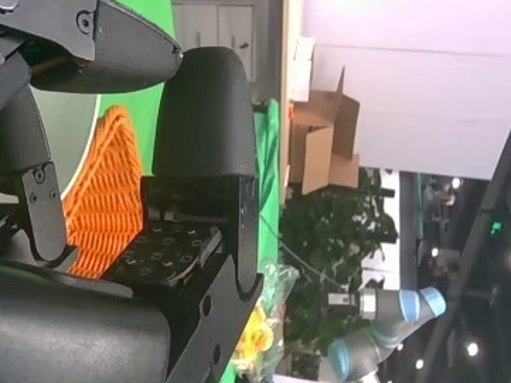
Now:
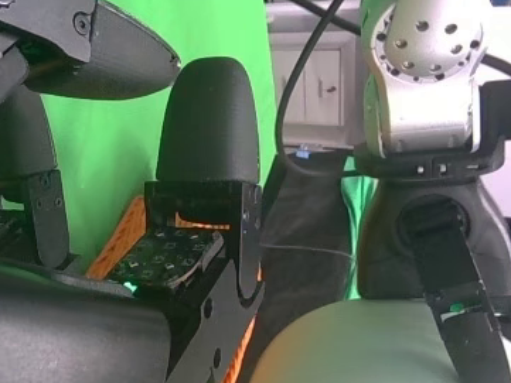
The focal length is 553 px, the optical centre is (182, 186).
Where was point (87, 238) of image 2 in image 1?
out of view
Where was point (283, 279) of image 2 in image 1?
hidden
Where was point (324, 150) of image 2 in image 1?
hidden
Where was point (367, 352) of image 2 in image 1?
hidden
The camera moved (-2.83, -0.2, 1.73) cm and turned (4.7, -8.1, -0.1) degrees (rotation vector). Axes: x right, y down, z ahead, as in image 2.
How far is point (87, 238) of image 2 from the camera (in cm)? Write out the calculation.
Match in image 1: out of view, so can't triangulate
Estimated depth ≈ 41.4 cm
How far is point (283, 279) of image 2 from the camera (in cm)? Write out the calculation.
Match in image 1: hidden, so can't triangulate
Estimated depth ≈ 115.1 cm
